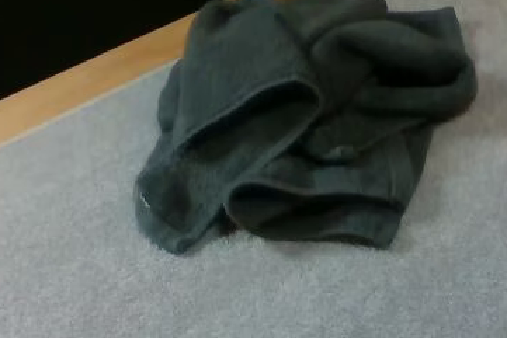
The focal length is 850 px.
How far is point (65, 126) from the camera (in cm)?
62.1
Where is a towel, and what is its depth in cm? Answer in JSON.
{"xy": [301, 119], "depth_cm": 55.7}
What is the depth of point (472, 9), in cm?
72.6
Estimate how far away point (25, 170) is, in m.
0.590
